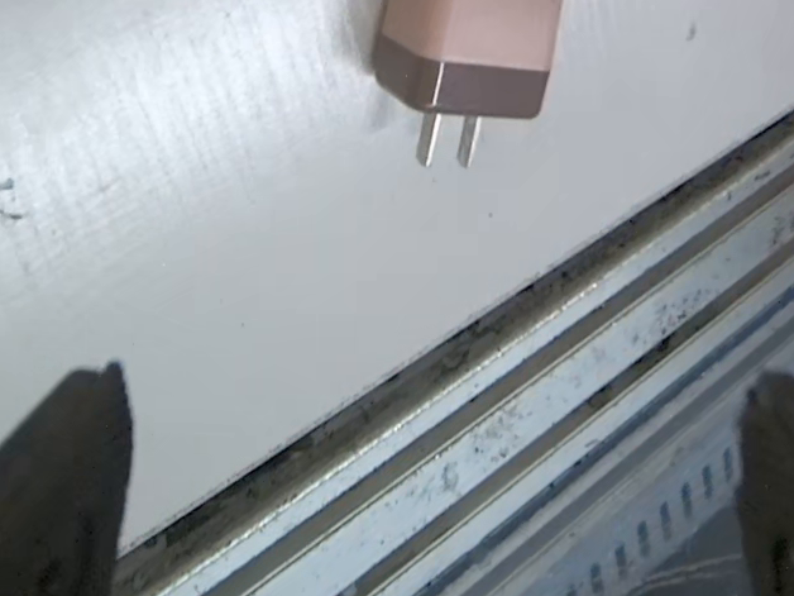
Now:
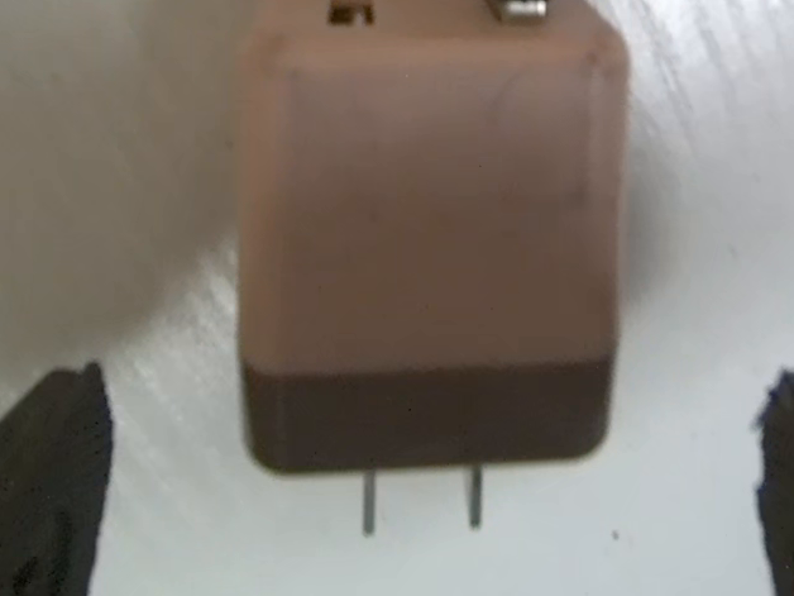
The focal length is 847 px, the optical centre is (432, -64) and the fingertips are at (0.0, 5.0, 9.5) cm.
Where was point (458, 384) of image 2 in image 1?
[501, 73]
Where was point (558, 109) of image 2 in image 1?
out of view
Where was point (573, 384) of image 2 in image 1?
[541, 79]
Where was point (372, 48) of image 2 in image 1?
out of view
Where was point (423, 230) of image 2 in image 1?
[500, 6]
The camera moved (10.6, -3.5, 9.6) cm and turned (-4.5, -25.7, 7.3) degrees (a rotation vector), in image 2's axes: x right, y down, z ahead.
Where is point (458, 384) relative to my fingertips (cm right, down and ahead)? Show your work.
In image 1: (501, 73)
Lens distortion: small
Without the rotation = (501, 73) rotated by (4.5, 25.7, -7.3) degrees = (941, -18)
Parallax in x = 941 − 458 = 483 px
Pixels from centre = 941 − 432 = 509 px
Depth = (focal length × move right − pixels from centre × move ahead) / parallax = (847 × 10.6 − 509 × 9.6) / 483 = (8978.2 − 4886.4) / 483 = 4091.8 / 483 = 8.5 cm
Right of the camera ≈ 0.3 cm
Down from the camera ≈ 4.2 cm
Offset = (right, down, depth) − fingertips = (0.3, 4.2, 8.5) − (0.0, 5.0, 9.5) = (0.3, -0.8, -1.0) cm
Would the fingertips close on that exact spot? maybe
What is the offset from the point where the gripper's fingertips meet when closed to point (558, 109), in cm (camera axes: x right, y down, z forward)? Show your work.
In image 1: out of view, so can't triangulate
Depth ≈ 8.7 cm
Right of the camera = (x − centre x) × depth / focal length = (558 − 432) × 8.7 / 847 = 1.3 cm
Down from the camera = (y − centre y) × depth / focal length = (109 − (-64)) × 8.7 / 847 = 1.8 cm
Offset = (right, down, depth) − fingertips = (1.3, 1.8, 8.7) − (0.0, 5.0, 9.5) = (1.3, -3.2, -0.8) cm
Would the fingertips close on that exact spot? no
